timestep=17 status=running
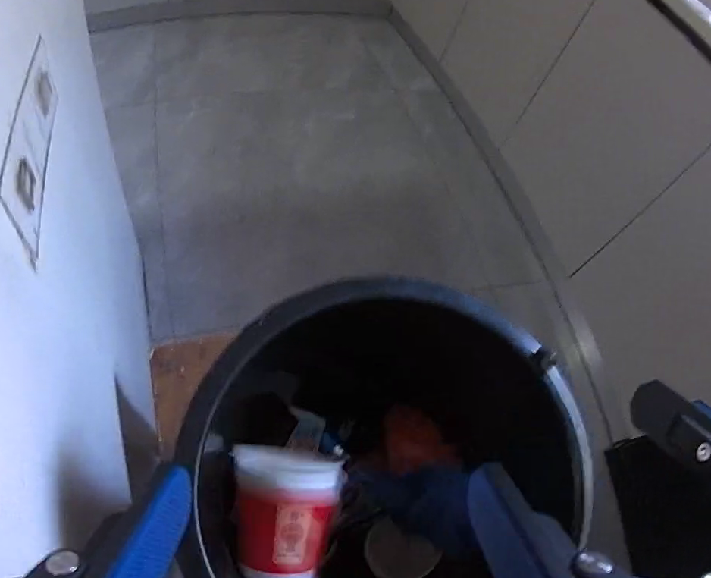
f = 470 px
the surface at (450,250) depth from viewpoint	1183mm.
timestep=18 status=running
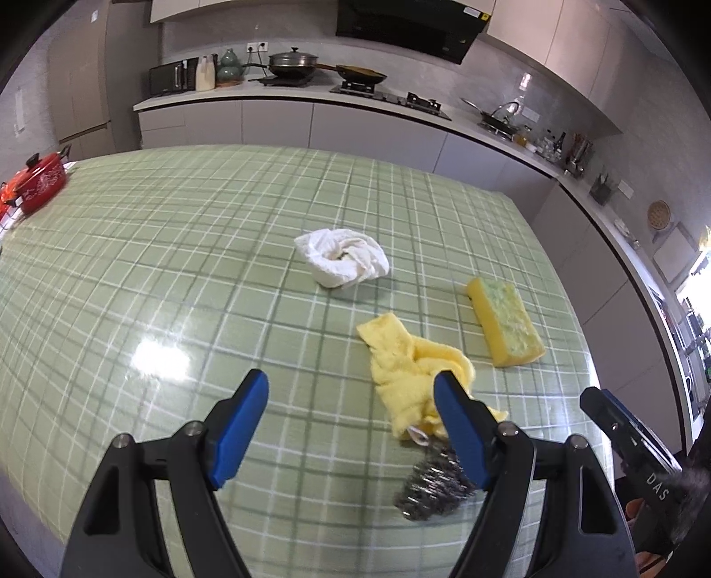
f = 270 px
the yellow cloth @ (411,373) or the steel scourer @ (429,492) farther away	The yellow cloth.
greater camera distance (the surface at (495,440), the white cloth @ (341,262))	The white cloth @ (341,262).
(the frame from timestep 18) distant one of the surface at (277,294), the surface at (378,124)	The surface at (378,124).
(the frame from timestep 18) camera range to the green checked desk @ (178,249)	261mm.
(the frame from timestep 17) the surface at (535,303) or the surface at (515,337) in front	The surface at (515,337).
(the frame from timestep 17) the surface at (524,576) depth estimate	74mm.
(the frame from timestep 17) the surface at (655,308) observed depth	866mm.
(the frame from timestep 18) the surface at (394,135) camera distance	1311mm.
